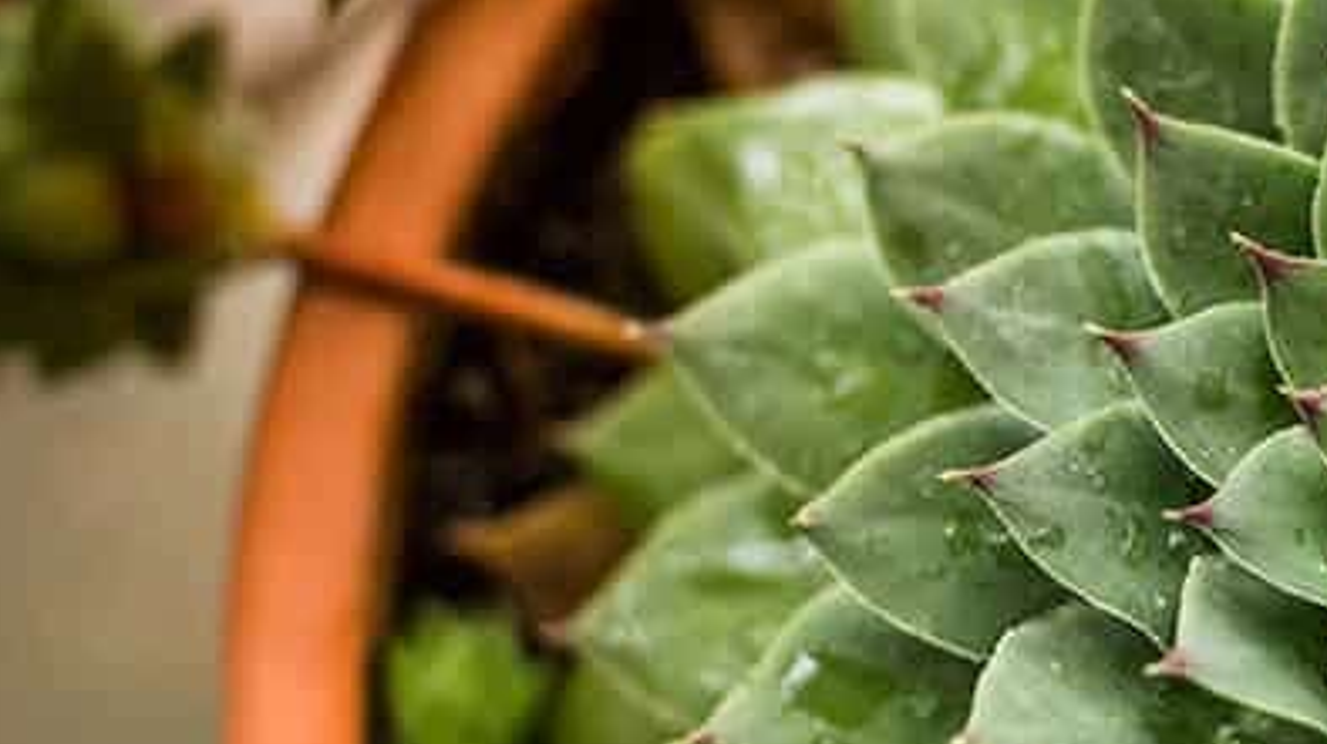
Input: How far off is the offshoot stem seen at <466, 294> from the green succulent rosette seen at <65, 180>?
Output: 2.9cm.
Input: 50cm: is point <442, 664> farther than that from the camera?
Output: No.
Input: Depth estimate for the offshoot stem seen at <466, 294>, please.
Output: 30.9cm.
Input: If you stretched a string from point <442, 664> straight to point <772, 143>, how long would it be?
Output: 4.2cm.
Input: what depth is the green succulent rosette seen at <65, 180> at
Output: 31.5cm.
